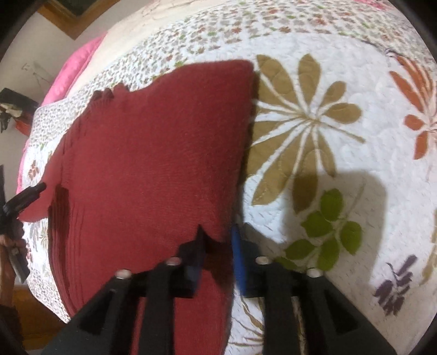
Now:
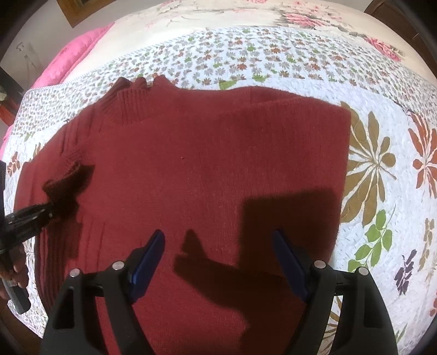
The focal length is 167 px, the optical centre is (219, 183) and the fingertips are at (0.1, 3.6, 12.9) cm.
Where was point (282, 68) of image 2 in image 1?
[199, 46]
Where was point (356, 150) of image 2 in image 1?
[274, 107]
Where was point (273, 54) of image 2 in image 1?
[198, 34]
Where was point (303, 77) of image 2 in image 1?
[219, 46]
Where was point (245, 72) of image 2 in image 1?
[170, 61]
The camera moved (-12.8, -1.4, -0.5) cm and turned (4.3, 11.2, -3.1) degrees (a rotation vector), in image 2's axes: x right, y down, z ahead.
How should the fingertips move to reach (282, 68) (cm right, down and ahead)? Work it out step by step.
In image 1: (199, 46)
Lens distortion: too large to triangulate
Depth ~ 16.9 cm
Right of the camera ~ 8.1 cm
Down from the camera ~ -15.0 cm
Offset = (right, down, depth) - fingertips = (8.1, -15.0, 16.9) - (0.1, 3.6, 12.9) = (8.0, -18.6, 4.0) cm
Between the fingers? no
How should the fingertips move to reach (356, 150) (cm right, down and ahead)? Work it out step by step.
In image 1: (274, 107)
Lens distortion: too large to triangulate
Depth ~ 13.5 cm
Right of the camera ~ 15.1 cm
Down from the camera ~ -3.6 cm
Offset = (right, down, depth) - fingertips = (15.1, -3.6, 13.5) - (0.1, 3.6, 12.9) = (15.0, -7.2, 0.6) cm
Between the fingers? no
